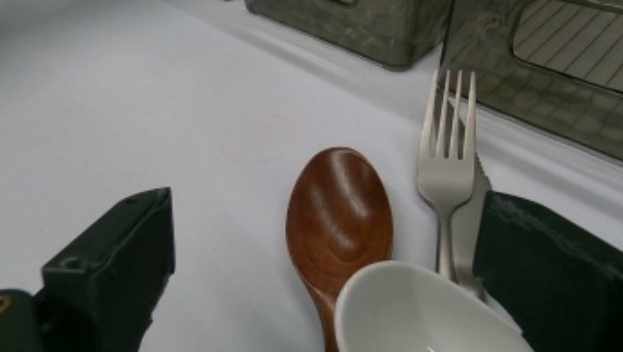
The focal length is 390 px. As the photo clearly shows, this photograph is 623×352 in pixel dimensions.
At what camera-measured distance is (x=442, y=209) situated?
6.32 inches

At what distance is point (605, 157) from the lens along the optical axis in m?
0.179

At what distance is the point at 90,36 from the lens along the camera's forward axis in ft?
0.977

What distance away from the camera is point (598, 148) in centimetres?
18.0

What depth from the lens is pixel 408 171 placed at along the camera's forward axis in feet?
0.596

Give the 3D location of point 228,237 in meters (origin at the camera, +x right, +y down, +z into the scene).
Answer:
(-0.035, 0.026, 0.162)

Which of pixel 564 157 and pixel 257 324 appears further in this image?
pixel 564 157

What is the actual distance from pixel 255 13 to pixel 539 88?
20.3 cm

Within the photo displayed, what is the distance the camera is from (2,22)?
33.1 cm

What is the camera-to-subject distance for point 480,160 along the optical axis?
18.5 cm

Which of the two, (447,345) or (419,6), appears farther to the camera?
(419,6)

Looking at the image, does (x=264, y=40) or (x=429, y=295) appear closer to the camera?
(x=429, y=295)

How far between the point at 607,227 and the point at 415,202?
71 mm

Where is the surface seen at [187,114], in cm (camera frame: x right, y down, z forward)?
(-7.2, -3.6, 22.2)

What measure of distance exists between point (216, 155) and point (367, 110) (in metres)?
0.084

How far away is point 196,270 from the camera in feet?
0.502

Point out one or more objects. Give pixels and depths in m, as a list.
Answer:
- metal fork [446, 162]: 0.174 m
- white ceramic spoon [435, 345]: 0.114 m
- brown wooden spoon [340, 216]: 0.150 m
- knife blade [467, 225]: 0.156 m

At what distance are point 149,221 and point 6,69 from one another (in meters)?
0.293
